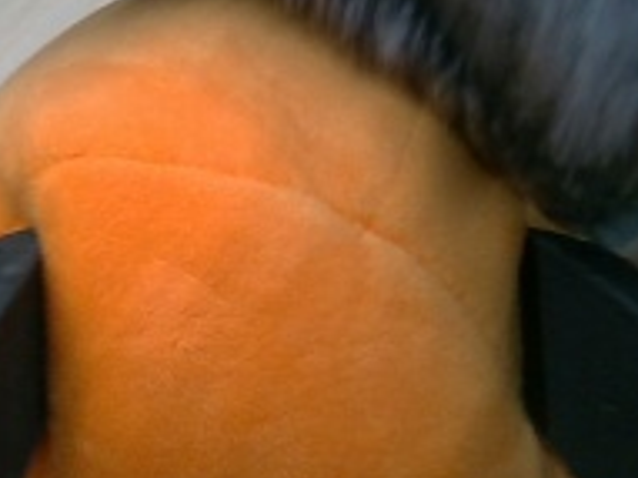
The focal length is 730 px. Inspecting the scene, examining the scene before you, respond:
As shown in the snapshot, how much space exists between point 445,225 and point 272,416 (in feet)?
0.125

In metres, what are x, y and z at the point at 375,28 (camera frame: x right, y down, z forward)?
(0.007, -0.029, 0.100)

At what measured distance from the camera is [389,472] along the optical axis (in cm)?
8.0

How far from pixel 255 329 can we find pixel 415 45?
46mm

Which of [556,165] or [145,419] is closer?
[145,419]

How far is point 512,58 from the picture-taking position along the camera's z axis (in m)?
0.092

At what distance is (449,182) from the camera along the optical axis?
10.4 centimetres

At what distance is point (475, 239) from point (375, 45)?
1.15 inches

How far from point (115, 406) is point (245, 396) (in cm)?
1.4

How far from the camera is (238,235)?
8.2 centimetres

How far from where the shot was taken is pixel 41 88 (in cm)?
8.7

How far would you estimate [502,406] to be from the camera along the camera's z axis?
8.9 cm

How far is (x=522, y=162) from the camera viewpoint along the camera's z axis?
10.5cm

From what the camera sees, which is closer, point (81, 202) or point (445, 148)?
point (81, 202)

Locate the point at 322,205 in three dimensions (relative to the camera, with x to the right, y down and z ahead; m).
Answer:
(0.000, -0.004, 0.084)

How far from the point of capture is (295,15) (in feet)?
0.302

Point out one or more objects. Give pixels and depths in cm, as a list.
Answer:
- orange plush ball (265, 379): 8.1 cm
